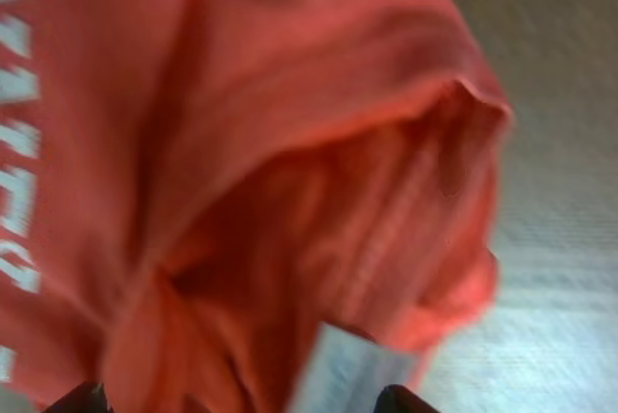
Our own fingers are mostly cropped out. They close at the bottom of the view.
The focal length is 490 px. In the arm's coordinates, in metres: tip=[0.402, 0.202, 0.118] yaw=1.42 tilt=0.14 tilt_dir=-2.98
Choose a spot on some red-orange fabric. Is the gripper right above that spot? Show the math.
Red-orange fabric: pixel (266, 109)
Spot straight below the gripper: (250, 265)
Error right in the picture ≈ 0.004 m
Error up in the picture ≈ 0.051 m
Picture right, in the arm's axes = (cos(yaw), sin(yaw)) = (cos(1.42), sin(1.42)) = (0.150, 0.989)
Picture up, in the arm's axes = (-sin(yaw), cos(yaw)) = (-0.989, 0.150)
Move = error right × picture right + error up × picture up = 0.004 × (0.150, 0.989) + 0.051 × (-0.989, 0.150) = (-0.050, 0.012) m
New position = tip + move = (0.402, 0.202) + (-0.050, 0.012) = (0.352, 0.214) m
Distance to move = √((-0.050)² + 0.012²) = 0.051 m
Lined up (within 0.02 m)? 0.051 ≥ 0.02, so no
